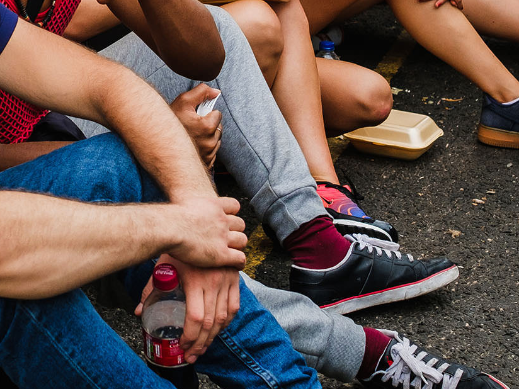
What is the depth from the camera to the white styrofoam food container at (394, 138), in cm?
411.7
